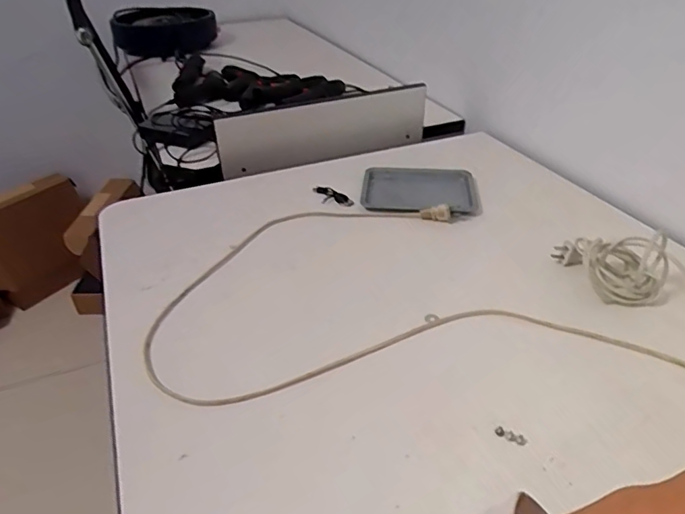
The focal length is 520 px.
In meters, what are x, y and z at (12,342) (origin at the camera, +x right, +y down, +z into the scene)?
(-1.027, 0.265, 1.612)

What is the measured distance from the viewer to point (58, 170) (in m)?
1.728

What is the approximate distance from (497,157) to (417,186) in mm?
166

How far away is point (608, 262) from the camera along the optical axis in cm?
62.0

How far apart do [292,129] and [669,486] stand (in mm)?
796

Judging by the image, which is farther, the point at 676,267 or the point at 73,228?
the point at 73,228

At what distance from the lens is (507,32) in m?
0.930

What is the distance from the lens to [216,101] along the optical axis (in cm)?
111.1

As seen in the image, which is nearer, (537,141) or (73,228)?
(537,141)

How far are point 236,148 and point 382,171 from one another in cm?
26.5

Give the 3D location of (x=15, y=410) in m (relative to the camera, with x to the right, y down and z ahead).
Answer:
(-0.885, 0.415, 1.402)

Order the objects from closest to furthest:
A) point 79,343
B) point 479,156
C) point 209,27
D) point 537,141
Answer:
1. point 479,156
2. point 537,141
3. point 209,27
4. point 79,343

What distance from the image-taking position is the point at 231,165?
910 millimetres

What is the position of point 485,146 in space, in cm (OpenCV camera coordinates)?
(24.5, -19.0, 89.2)

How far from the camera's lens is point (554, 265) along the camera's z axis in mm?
632

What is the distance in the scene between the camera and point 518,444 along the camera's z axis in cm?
43.5

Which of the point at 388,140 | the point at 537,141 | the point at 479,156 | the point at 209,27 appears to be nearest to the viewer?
the point at 479,156

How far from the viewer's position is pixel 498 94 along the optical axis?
1.028 meters

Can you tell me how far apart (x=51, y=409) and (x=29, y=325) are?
0.358 metres

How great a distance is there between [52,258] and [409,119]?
1.172 meters

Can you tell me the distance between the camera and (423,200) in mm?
783

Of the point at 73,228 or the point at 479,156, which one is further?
the point at 73,228

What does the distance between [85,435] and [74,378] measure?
157 mm
